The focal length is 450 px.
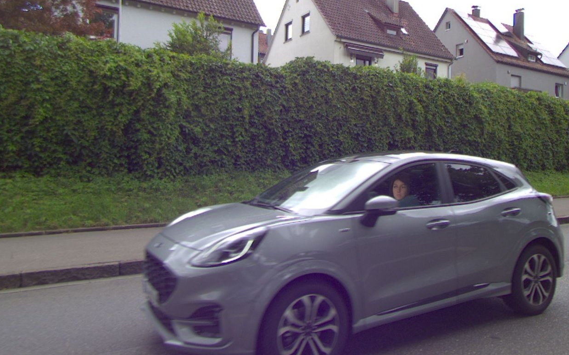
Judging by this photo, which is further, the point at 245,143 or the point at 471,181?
the point at 245,143

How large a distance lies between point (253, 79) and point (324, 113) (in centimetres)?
233

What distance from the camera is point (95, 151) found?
987 centimetres

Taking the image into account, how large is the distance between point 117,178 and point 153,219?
1742mm

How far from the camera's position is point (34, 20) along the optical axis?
39.7ft

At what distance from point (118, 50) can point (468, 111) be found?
37.5 ft

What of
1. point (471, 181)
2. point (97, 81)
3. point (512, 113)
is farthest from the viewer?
point (512, 113)

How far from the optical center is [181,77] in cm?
1085

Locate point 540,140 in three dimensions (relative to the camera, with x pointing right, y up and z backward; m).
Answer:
(10.22, 1.42, -17.78)

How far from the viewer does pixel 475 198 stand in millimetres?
4119

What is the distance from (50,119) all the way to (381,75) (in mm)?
9196

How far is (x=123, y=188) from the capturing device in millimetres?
9597

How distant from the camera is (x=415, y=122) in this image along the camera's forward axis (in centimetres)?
1444

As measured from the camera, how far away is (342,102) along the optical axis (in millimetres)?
13084

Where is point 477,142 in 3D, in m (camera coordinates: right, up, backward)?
(6.84, 1.20, -15.77)

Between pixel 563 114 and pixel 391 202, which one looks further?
pixel 563 114

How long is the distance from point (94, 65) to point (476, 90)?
12.6 m

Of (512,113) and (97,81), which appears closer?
(97,81)

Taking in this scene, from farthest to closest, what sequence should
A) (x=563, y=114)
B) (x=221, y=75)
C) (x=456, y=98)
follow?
1. (x=563, y=114)
2. (x=456, y=98)
3. (x=221, y=75)

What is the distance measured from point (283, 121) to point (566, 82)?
3628 centimetres

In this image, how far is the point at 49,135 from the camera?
9540 mm

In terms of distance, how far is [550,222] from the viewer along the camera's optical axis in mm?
4488

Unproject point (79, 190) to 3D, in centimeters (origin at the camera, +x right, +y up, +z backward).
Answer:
(-406, -23, -909)
